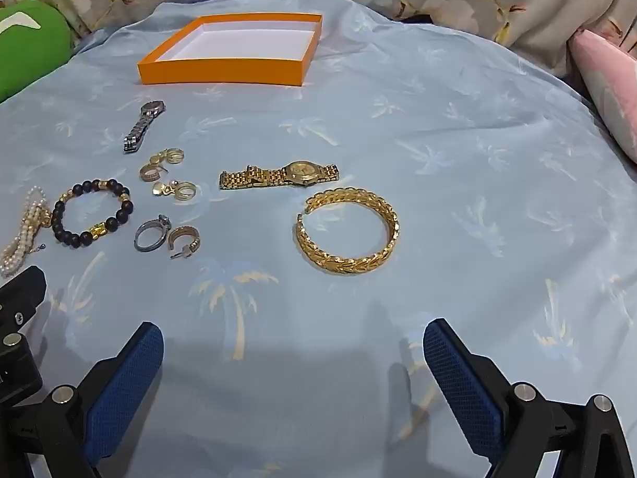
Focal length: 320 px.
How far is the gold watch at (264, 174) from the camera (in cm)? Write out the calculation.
True span ~ 7.8 cm
Endpoints: (220, 177), (338, 171)
Apparent span = sqrt((338 - 220)**2 + (177 - 171)**2) = 118 px
Depth = focal length * true span / apparent span = 320 * 7.8 / 118 = 21.2 cm
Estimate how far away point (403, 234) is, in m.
0.179
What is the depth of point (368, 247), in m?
0.172
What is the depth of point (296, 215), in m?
0.187
